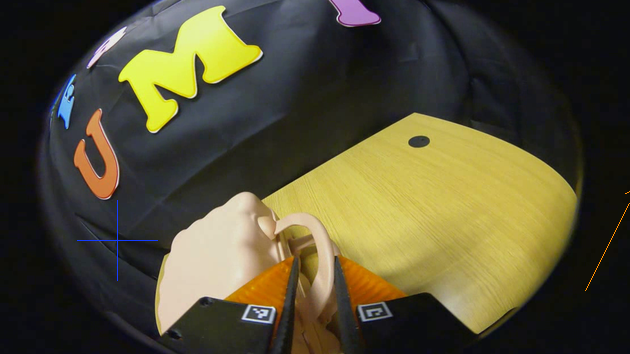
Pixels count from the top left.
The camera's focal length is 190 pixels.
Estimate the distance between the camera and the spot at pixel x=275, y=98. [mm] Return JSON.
{"estimate_mm": 356}
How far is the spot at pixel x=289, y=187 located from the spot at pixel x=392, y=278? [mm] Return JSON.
{"estimate_mm": 342}
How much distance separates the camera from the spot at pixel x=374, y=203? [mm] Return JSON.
{"estimate_mm": 297}
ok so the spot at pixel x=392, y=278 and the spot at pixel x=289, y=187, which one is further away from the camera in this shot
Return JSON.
{"estimate": "spot at pixel x=289, y=187"}
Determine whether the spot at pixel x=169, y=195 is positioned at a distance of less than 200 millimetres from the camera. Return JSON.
{"estimate": false}
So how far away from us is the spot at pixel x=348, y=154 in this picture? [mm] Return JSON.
{"estimate_mm": 454}
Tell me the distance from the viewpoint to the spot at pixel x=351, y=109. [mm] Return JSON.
{"estimate_mm": 417}
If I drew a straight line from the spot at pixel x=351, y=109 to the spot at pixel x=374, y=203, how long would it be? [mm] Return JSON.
{"estimate_mm": 271}
